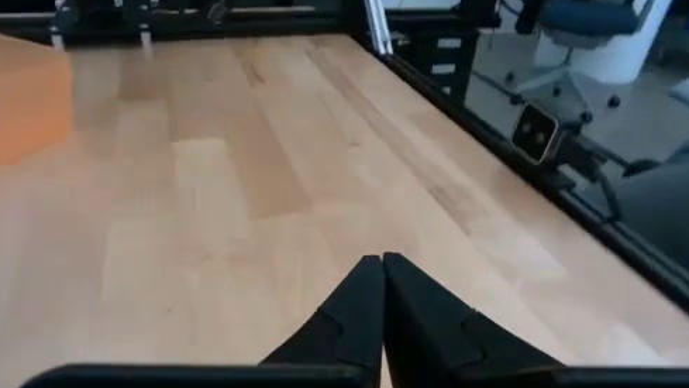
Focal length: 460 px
Query: Depth estimate for pixel (530, 85), please. Report lengths in cm.
Result: Around 250.8 centimeters.
Query: What depth does the camera see pixel (324, 260) at? Report lengths in cm.
Result: The depth is 28.9 centimeters.
Query: how far is pixel (324, 260) from pixel (564, 13) in real life
Report lengths in cm.
Result: Just about 213.1 centimeters.
Query: Give me the depth of pixel (295, 320). Report lengths in cm.
Result: Approximately 24.7 centimeters.
